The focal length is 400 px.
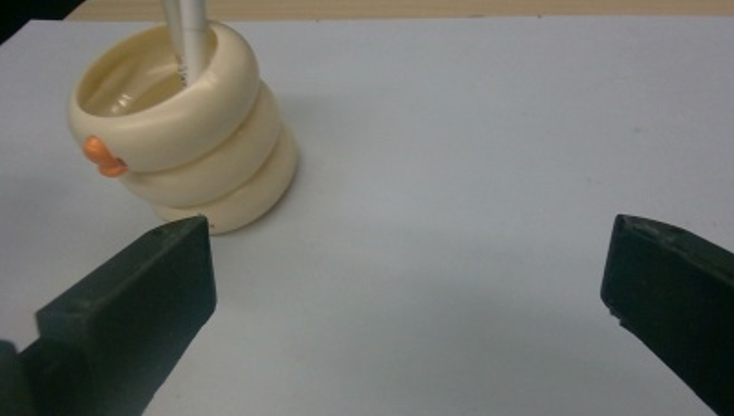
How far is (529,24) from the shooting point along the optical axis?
1.042ft

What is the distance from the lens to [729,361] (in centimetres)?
6.3

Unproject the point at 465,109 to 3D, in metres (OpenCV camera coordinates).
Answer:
(0.070, -0.070, 0.280)

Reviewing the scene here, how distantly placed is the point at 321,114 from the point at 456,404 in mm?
215

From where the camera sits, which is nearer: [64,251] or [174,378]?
[174,378]

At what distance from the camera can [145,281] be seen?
66mm

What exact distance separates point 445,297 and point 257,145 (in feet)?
0.43

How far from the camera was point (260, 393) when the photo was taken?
0.653 feet

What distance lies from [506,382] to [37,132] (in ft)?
1.41

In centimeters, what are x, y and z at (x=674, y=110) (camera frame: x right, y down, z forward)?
(19.3, -6.1, 24.6)

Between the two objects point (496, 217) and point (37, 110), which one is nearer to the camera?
point (496, 217)

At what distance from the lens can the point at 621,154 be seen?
0.24 meters

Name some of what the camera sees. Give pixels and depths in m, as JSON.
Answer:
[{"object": "small orange knob", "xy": [103, 154], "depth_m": 0.184}, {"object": "white pen", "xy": [183, 26], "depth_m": 0.213}, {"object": "cream ringed pen holder", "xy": [187, 129], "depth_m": 0.185}]

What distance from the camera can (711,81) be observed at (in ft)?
0.83

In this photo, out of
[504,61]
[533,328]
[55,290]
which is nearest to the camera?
[533,328]

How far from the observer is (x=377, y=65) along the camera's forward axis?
1.063ft

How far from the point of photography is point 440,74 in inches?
11.99

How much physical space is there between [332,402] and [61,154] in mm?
314
